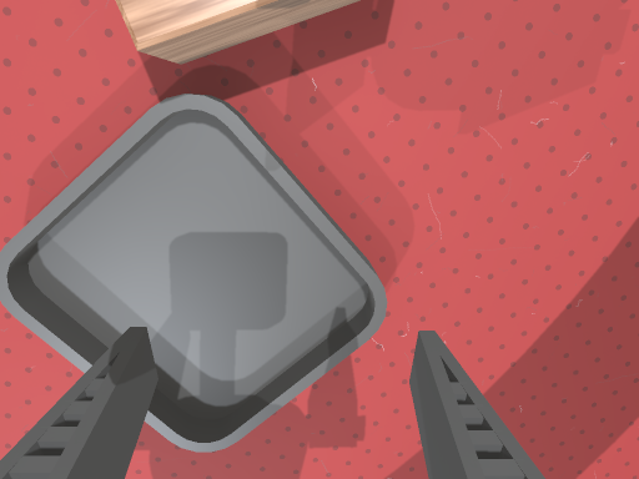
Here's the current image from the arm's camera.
Operator: Depth to the tray seen at (196, 271), please.
Robot: 20.5 centimeters
Operator: Depth to pixel (366, 433), please.
Robot: 24.4 centimeters
Operator: Depth to pixel (10, 196), please.
Robot: 19.1 centimeters
Operator: Depth to pixel (487, 167), please.
Robot: 20.5 centimeters
Operator: Depth to pixel (14, 175), please.
Robot: 18.9 centimeters
Operator: Depth to pixel (419, 81), please.
Robot: 19.1 centimeters
Operator: Given pixel (353, 146) and pixel (608, 368), return the one closer to the camera.
Robot: pixel (353, 146)
